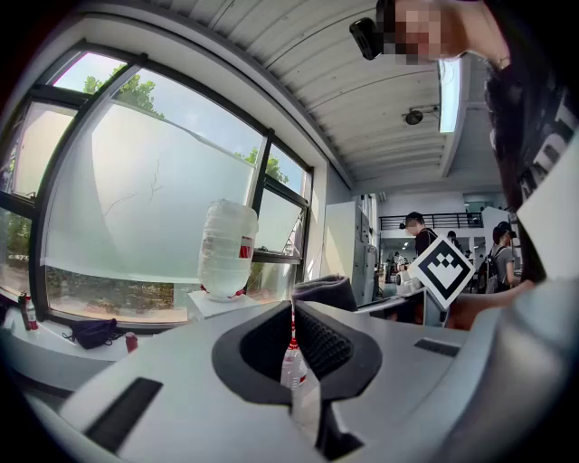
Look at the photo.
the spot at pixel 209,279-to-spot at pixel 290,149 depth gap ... 50.0 inches
